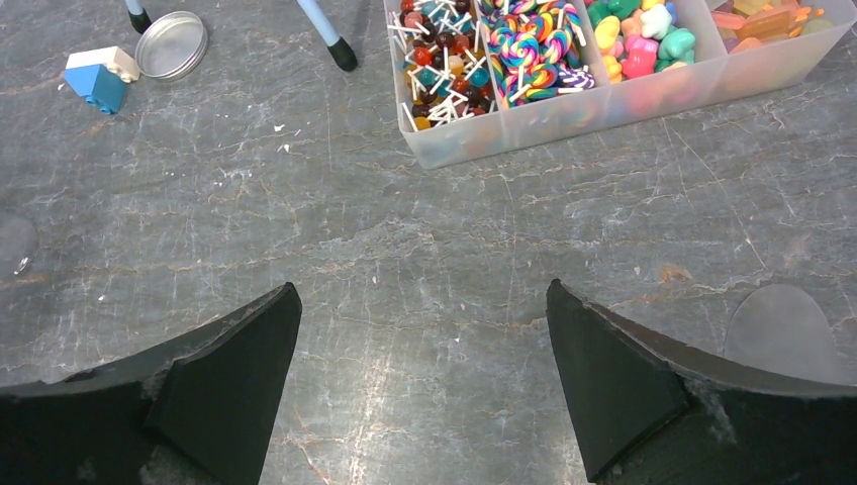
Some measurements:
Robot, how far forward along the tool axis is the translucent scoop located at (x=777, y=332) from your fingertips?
5 centimeters.
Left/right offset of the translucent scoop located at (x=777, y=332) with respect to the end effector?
Right: 22 centimeters.
